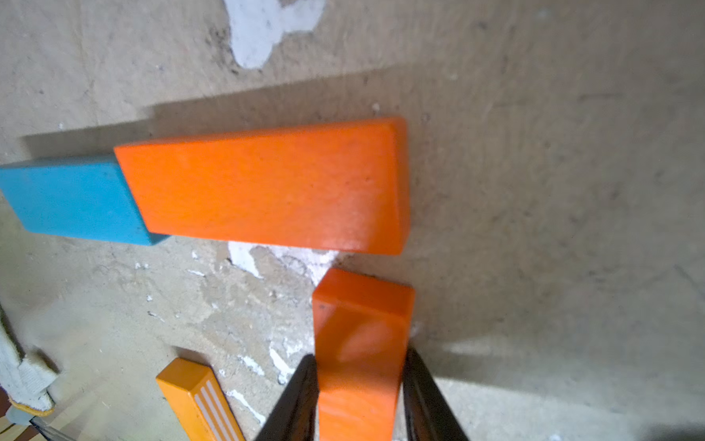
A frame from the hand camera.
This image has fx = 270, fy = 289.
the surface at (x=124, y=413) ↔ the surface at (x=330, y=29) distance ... 13.7 inches.
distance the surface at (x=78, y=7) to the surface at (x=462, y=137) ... 4.9 inches.
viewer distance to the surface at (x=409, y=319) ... 3.0 inches.
